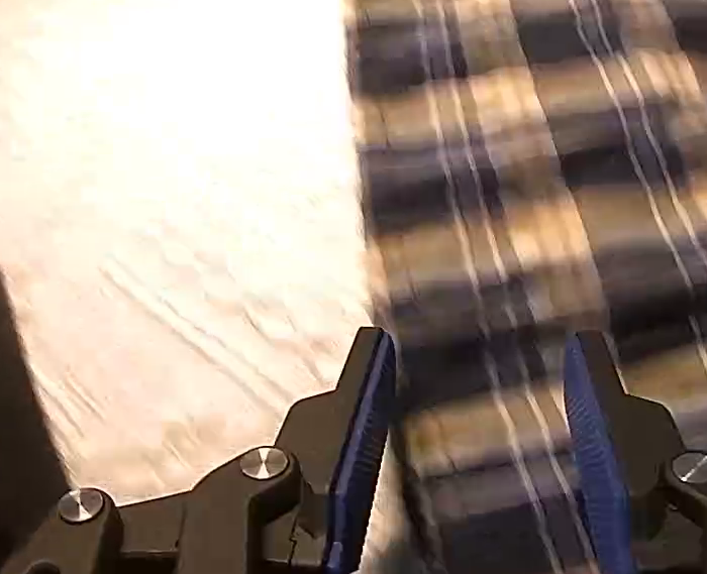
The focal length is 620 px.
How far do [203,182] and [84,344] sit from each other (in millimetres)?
53

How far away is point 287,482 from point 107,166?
0.12 metres

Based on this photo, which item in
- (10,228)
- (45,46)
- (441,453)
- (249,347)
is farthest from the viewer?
(45,46)

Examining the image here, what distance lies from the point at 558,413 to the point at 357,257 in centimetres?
5.8

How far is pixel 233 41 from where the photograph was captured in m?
0.18

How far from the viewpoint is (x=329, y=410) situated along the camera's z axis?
98 mm

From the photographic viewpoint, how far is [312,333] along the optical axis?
13.9 centimetres

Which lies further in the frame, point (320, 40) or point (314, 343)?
point (320, 40)

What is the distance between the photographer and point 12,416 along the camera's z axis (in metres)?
0.14

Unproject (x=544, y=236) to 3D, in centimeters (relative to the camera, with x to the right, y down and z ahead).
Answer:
(4.3, -1.1, 13.4)

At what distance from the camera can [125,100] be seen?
0.18 metres

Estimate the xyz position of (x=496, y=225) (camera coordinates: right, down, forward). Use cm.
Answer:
(3.2, -1.4, 13.7)

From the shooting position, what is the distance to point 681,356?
117 millimetres

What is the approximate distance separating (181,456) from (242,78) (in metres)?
0.11

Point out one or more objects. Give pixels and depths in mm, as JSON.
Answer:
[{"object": "white-covered table", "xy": [132, 131], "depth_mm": 173}]

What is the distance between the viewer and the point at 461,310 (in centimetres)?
13.1

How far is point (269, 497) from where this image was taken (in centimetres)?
8.1

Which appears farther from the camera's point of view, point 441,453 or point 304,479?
point 441,453
